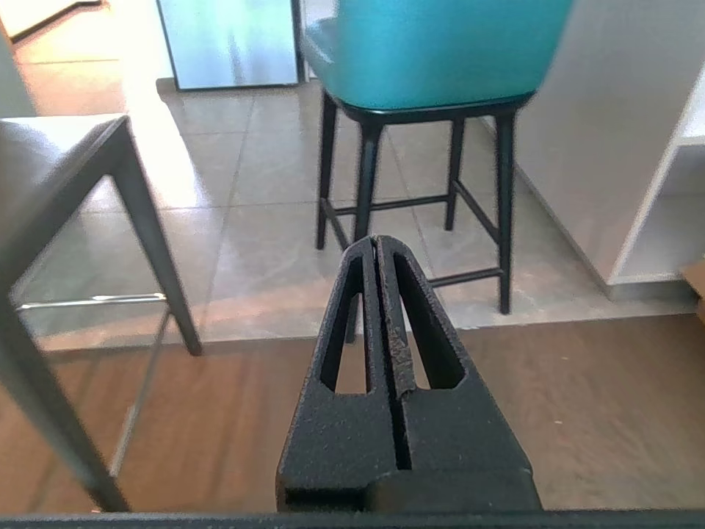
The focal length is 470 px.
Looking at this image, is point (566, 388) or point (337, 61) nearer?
point (337, 61)

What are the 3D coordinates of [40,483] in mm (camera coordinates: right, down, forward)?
(-587, 412, 858)

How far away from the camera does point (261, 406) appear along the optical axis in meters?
0.990

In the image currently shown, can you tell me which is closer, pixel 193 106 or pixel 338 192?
pixel 338 192

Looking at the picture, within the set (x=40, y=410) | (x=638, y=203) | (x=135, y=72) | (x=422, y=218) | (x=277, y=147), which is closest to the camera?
(x=40, y=410)

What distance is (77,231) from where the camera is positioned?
4.843ft

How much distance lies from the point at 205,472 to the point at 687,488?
87.7 centimetres

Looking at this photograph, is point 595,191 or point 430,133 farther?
point 430,133

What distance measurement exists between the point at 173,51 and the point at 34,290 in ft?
5.036

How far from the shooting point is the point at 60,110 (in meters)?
2.292

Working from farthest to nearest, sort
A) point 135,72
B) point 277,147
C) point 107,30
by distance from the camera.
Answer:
point 107,30
point 135,72
point 277,147

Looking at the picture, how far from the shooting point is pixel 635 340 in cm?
111.9

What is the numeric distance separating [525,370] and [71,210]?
92.6cm

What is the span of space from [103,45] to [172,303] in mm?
2998

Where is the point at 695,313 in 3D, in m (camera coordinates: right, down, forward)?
(0.851, 0.122, 1.187)

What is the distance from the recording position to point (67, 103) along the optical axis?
92.68 inches

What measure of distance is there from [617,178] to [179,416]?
1078 millimetres

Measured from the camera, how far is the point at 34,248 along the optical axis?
0.516 meters

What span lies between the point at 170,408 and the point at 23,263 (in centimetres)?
57.2

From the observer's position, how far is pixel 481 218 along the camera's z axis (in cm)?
117.7

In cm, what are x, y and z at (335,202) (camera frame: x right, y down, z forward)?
(-6.0, -20.9, 160.1)

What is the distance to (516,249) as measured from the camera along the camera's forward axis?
138.9 centimetres

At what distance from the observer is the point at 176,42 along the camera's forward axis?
2.278 m
